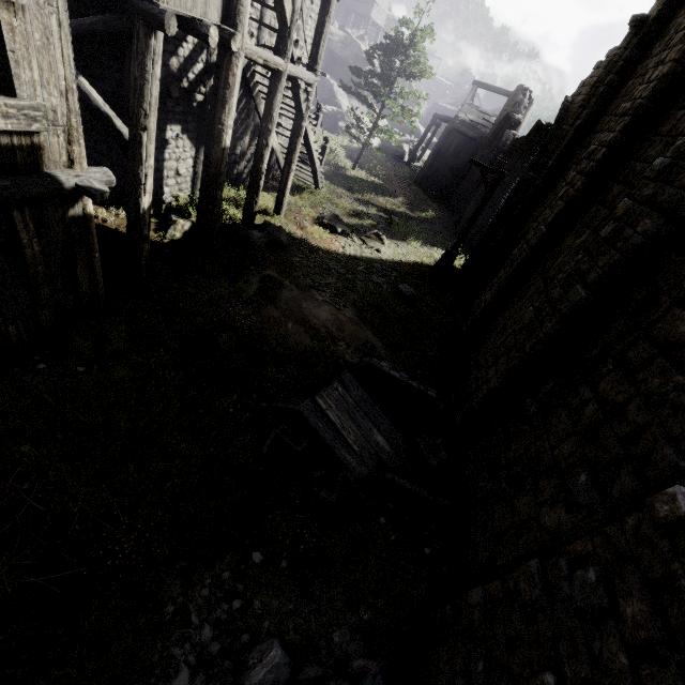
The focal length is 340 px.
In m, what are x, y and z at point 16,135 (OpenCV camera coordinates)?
(-4.01, -2.55, 4.22)

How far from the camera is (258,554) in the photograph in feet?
16.6

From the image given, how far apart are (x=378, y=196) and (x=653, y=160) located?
1645 centimetres

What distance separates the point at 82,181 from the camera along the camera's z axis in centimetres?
512

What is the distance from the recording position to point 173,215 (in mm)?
10359

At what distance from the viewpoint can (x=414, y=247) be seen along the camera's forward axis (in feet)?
57.4

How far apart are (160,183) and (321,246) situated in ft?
19.2

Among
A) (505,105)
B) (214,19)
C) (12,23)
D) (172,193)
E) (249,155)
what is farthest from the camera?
(505,105)

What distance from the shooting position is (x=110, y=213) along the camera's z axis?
367 inches

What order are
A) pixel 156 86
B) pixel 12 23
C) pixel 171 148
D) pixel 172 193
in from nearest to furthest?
pixel 12 23, pixel 156 86, pixel 171 148, pixel 172 193

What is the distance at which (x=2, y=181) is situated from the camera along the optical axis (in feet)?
13.9

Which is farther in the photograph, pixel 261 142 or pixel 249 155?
pixel 249 155

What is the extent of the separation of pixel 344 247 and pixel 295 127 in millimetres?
4563

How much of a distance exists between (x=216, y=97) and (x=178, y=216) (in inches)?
154

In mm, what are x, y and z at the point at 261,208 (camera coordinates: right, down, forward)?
(-3259, -5417, 13812)

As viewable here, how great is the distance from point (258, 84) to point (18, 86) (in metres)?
10.4

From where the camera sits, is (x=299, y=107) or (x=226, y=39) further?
(x=299, y=107)

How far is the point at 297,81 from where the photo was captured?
10.3 meters

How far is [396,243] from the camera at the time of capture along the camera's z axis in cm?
1705

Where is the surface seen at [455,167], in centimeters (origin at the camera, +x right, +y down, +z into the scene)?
(904, -1400, 2741)

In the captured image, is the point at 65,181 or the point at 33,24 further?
the point at 65,181

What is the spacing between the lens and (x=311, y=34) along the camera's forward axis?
13898 millimetres

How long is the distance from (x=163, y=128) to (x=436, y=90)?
2793 inches
